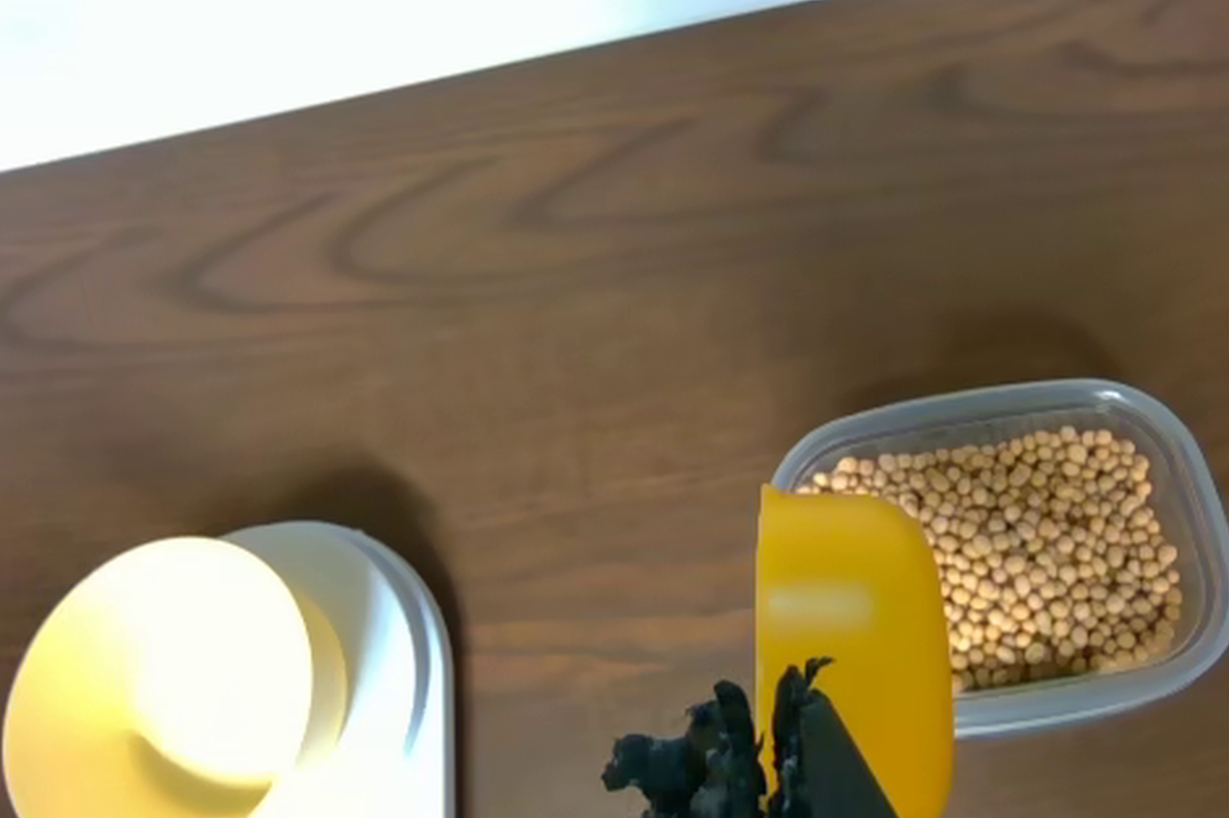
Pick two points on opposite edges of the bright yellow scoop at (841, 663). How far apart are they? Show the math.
True size ≈ 2.8 cm
Edges: (757, 663), (947, 663)
Size in pixels = 947 − 757 = 190 px
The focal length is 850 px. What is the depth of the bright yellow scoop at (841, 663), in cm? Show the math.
Depth = focal length × true size / size in pixels = 850 × 2.8 / 190 = 12.5 cm
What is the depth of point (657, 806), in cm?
7.5
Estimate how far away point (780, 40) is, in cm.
47.1
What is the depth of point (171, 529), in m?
0.42
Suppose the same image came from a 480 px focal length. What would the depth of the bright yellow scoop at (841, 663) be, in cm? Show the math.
Depth = focal length × true size / size in pixels = 480 × 2.8 / 190 = 7.1 cm
